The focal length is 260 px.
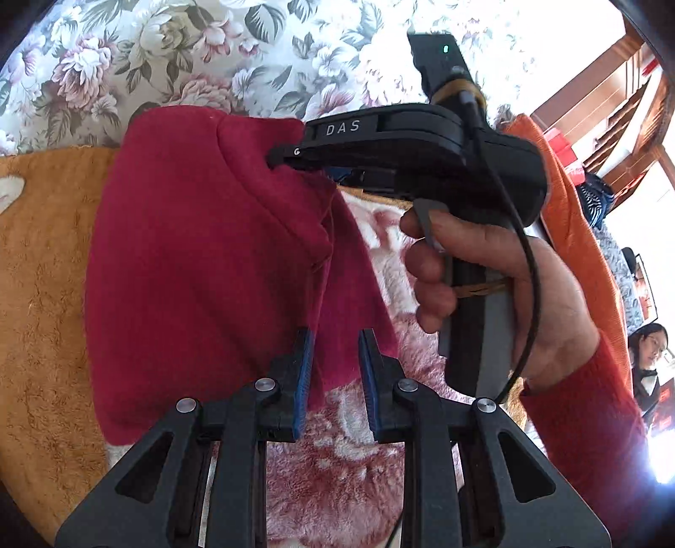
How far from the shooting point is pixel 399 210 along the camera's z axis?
0.366 metres

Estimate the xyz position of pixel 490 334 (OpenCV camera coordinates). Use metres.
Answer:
(0.080, 0.030, 0.113)

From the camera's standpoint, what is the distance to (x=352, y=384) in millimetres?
190

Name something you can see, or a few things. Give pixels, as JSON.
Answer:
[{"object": "bright window", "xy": [646, 219]}]

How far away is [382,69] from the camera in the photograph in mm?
263

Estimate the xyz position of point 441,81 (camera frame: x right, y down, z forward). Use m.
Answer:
(0.056, -0.102, 0.100)

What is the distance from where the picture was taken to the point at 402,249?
31.9 cm

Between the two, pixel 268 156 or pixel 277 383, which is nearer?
pixel 277 383

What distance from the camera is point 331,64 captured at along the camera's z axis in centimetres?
23.2

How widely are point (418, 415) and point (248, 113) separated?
0.301 metres

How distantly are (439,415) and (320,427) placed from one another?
12.7 centimetres

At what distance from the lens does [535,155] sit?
79 mm

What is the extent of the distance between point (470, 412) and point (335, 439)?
12.8 cm

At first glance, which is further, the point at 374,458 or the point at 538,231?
the point at 538,231

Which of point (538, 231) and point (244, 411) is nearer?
point (244, 411)

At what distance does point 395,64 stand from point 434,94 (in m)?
0.256

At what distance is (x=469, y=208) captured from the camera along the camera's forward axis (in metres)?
0.114

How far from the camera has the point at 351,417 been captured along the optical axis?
176 mm
